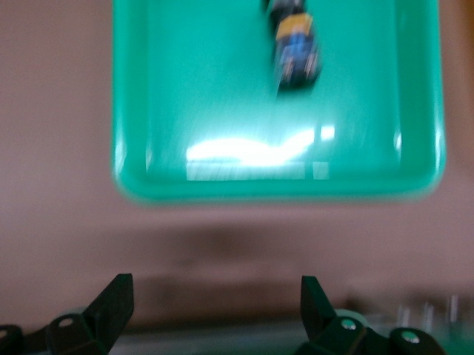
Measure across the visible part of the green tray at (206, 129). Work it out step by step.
True size ≈ 25.3 cm
Opposite edges: (113, 101), (442, 101)
Size in the image = 442 − 113 = 329 px
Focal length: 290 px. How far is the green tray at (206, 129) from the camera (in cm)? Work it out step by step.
Depth = focal length × true size ÷ size in the image = 290 × 25.3 ÷ 329 = 22.3 cm
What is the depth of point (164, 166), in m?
0.24
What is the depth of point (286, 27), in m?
0.22
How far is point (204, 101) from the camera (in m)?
0.24
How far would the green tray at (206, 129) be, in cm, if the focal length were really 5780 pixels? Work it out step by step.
Depth = focal length × true size ÷ size in the image = 5780 × 25.3 ÷ 329 = 444.5 cm
